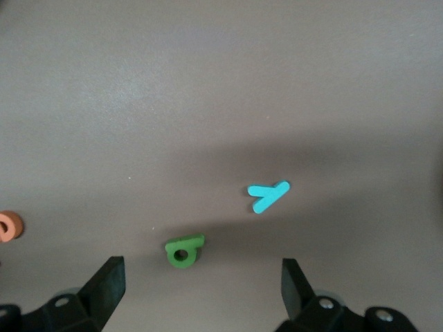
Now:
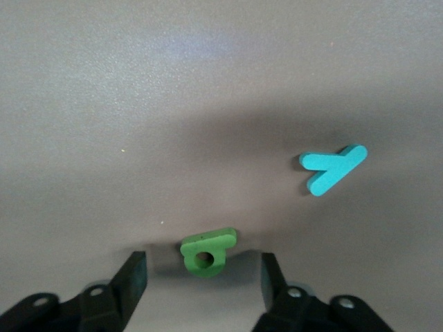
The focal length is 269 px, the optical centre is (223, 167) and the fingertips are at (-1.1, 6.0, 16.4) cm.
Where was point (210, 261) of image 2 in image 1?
[185, 256]
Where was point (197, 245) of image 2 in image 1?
[177, 244]
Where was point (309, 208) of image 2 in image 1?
[253, 221]
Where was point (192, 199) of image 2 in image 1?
[175, 212]
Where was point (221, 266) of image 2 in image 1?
[192, 260]
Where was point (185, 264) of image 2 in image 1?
[168, 258]
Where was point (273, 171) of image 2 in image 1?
[230, 195]
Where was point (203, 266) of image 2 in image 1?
[180, 260]
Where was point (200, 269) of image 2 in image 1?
[178, 262]
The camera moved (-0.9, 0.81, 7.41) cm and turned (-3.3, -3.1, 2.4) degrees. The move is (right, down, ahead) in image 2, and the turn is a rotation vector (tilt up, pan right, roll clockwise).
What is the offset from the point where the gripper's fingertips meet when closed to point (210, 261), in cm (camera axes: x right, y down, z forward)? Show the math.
Match in image 1: (185, 256)
Lens distortion: small
Without the rotation = (185, 256) rotated by (3.3, 3.1, -2.4) degrees = (204, 240)
Disparity in y = 240 − 261 = -21 px
Pixels from centre = 240 − 167 = 73 px
Depth = (focal length × move down − pixels from centre × move ahead) ÷ disparity = (269 × 0.81 − 73 × 7.41) ÷ (-21) = (217.89 − 540.93) ÷ (-21) = -323.04 ÷ (-21) = 15.4 cm
Right of the camera = (x − centre x) × depth ÷ focal length = (210 − 223) × 15.4 ÷ 269 = -0.7 cm
Down from the camera = (y − centre y) × depth ÷ focal length = (261 − 167) × 15.4 ÷ 269 = 5.4 cm
Offset = (right, down, depth) − fingertips = (-0.7, 5.4, 15.4) − (-1.1, 6.0, 16.4) = (0.4, -0.6, -1.0) cm
Between the fingers? yes
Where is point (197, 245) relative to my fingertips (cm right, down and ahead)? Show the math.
Match in image 1: (177, 244)
Lens distortion: small, but the point shifts too little to triangulate reliably
Depth ≈ 15.0 cm
Right of the camera = (x − centre x) × depth ÷ focal length = (197 − 223) × 15.0 ÷ 269 = -1.4 cm
Down from the camera = (y − centre y) × depth ÷ focal length = (245 − 167) × 15.0 ÷ 269 = 4.3 cm
Offset = (right, down, depth) − fingertips = (-1.4, 4.3, 15.0) − (-1.1, 6.0, 16.4) = (-0.3, -1.7, -1.4) cm
Between the fingers? maybe
